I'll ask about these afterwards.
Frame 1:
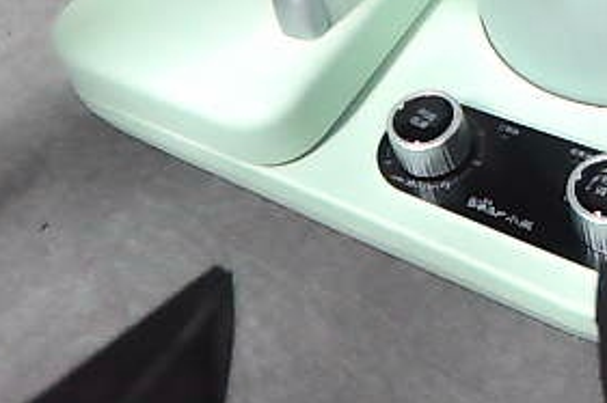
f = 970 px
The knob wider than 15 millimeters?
Yes

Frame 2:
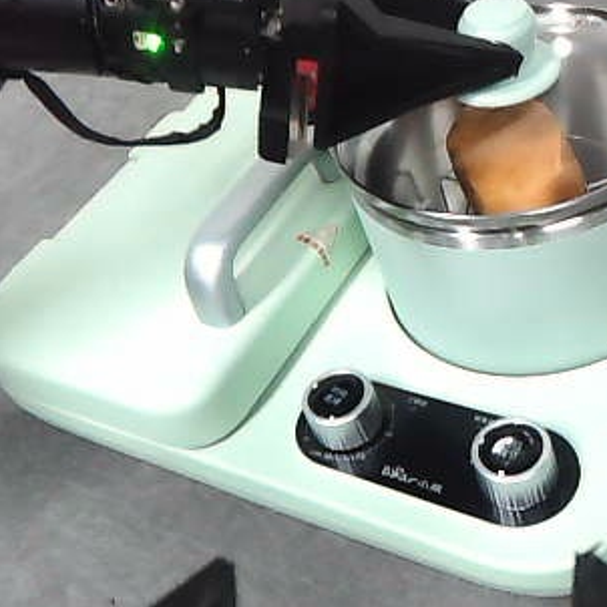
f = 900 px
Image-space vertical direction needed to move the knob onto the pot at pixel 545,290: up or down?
Up

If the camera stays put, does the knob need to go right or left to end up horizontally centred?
Left

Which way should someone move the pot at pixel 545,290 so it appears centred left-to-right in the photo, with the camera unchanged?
Left

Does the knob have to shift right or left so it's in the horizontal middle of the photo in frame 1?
Left

